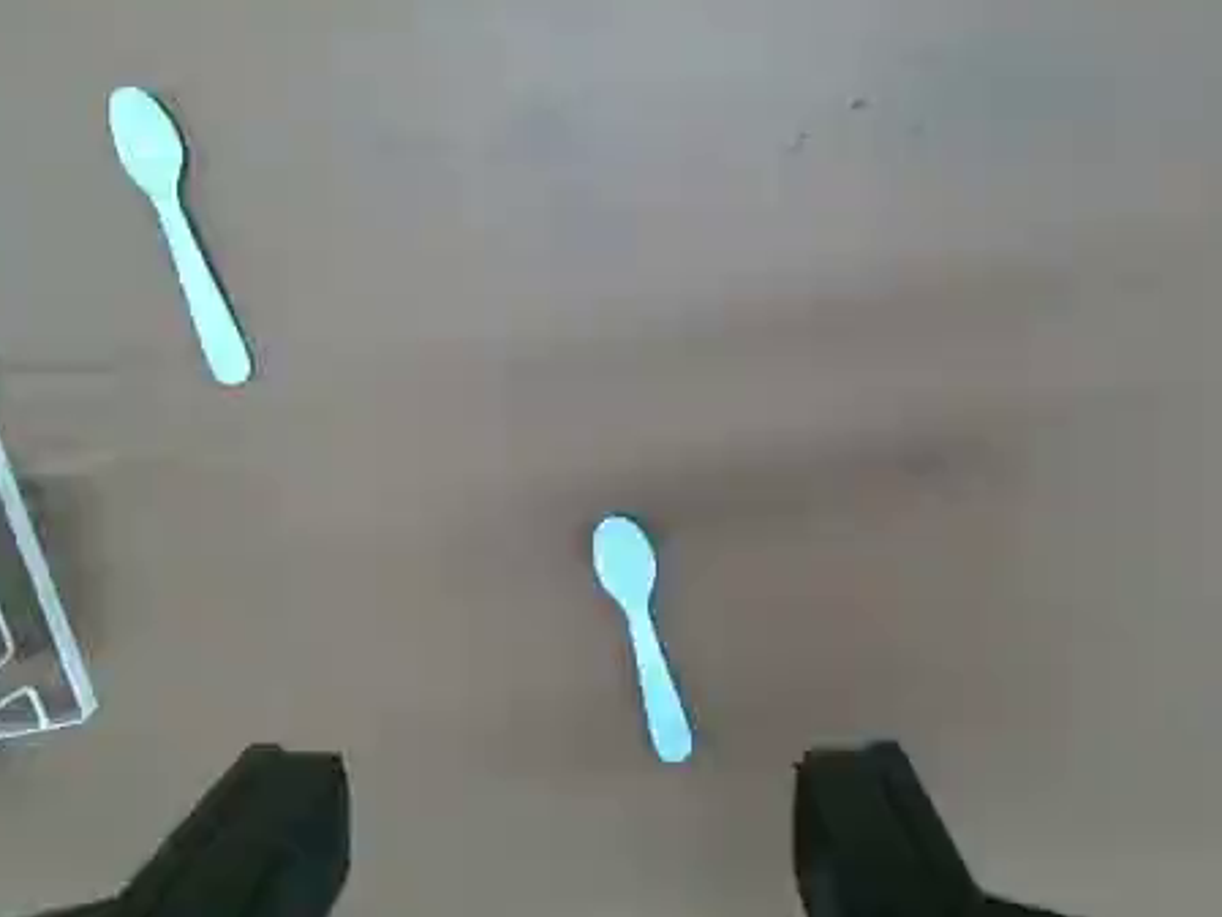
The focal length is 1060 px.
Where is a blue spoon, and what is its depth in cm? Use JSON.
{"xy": [621, 545], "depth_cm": 58.3}
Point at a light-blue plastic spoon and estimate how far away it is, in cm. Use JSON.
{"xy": [142, 131], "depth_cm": 53.6}
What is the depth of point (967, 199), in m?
0.53
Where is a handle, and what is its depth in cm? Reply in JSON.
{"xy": [210, 314], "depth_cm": 56.3}
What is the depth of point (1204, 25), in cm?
50.2
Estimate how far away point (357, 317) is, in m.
0.56
